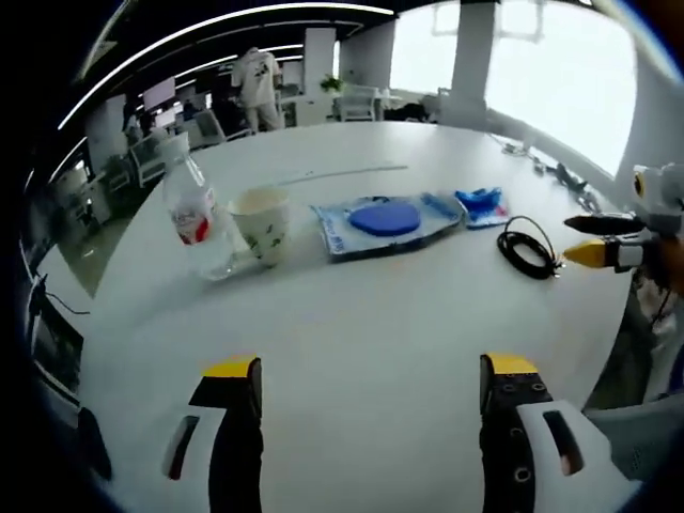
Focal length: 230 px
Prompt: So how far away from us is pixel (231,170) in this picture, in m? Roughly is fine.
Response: 0.50

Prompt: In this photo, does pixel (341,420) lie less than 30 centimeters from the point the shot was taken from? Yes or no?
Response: yes

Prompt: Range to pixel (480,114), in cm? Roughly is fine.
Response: 118

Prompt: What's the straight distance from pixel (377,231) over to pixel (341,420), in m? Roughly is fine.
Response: 0.23

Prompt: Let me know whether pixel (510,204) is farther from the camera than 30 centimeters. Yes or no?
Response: yes

